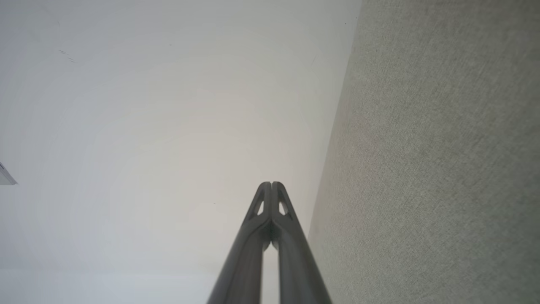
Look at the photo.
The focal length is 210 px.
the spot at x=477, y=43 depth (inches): 5
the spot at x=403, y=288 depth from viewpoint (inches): 7
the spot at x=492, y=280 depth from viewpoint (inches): 4
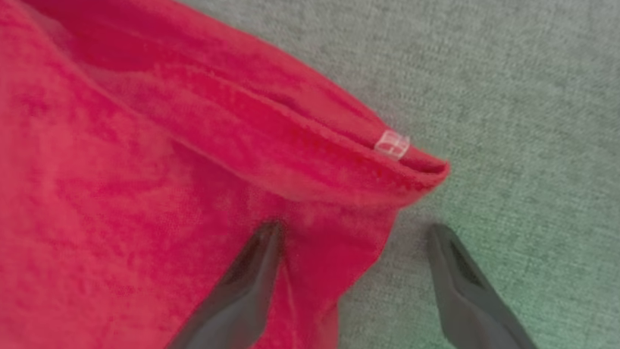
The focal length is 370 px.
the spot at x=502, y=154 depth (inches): 4
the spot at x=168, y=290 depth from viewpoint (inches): 5
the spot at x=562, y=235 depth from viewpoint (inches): 4
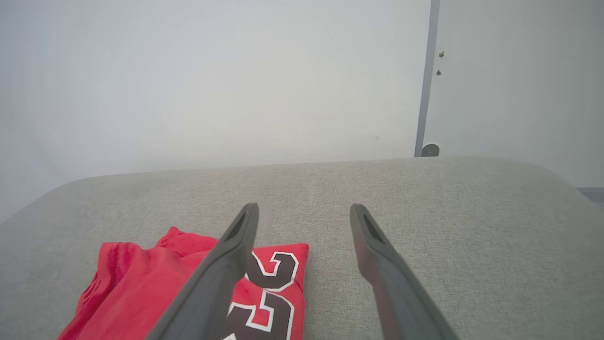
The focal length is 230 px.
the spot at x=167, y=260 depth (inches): 9
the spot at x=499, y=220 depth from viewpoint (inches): 10
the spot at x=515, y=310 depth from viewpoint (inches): 7
